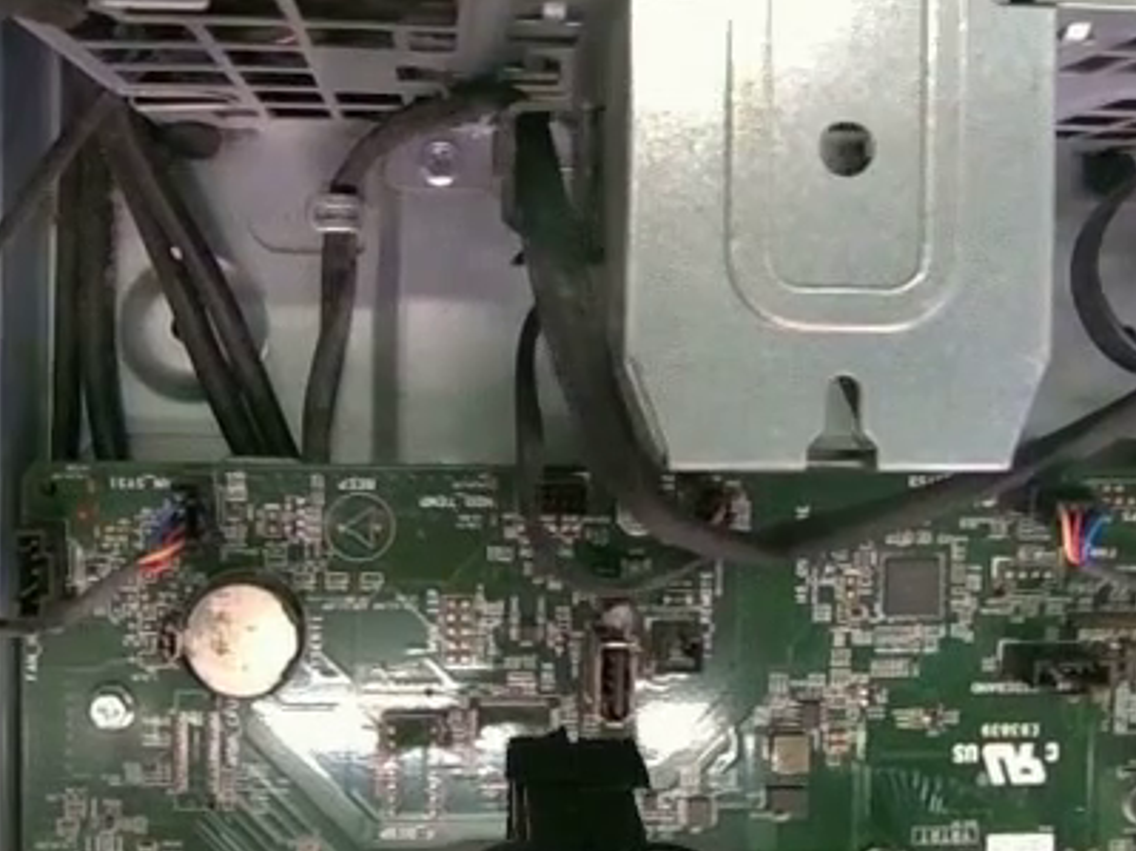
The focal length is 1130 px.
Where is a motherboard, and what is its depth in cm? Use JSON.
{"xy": [929, 701], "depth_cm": 21.1}
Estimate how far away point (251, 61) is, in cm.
16.4
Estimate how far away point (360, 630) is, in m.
0.205
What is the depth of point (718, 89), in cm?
12.4
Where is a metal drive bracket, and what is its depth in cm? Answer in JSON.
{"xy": [835, 138], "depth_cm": 12.6}
